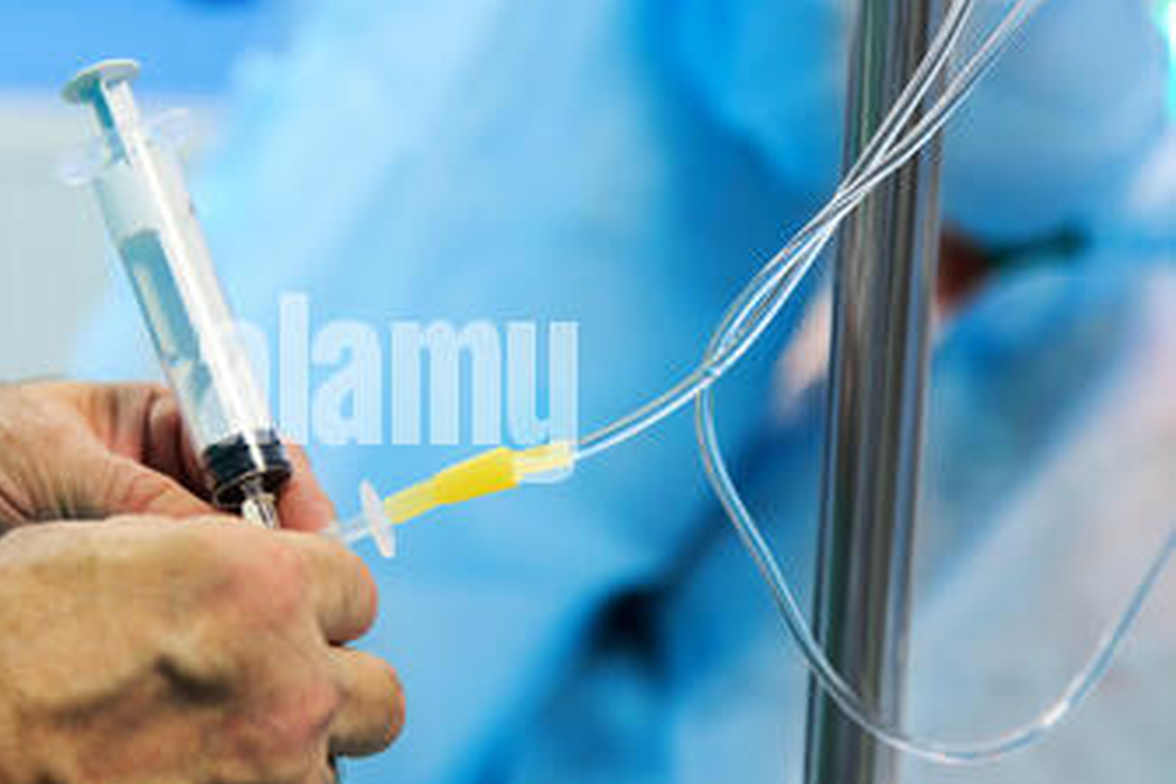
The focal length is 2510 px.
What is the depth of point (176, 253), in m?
0.590
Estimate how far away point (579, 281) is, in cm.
82.8
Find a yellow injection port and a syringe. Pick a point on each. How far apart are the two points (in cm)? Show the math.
Yellow injection port: at (481, 477), depth ≈ 58.3 cm
Syringe: at (183, 299), depth ≈ 59.1 cm
Gap across the image ≈ 8.1 cm
Depth gap = 59.1 − 58.3 = 0.8 cm
Distance = √(gap across the image² + depth gap²) = √(8.1² + 0.8²) = 8.1 cm
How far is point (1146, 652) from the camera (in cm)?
85.0
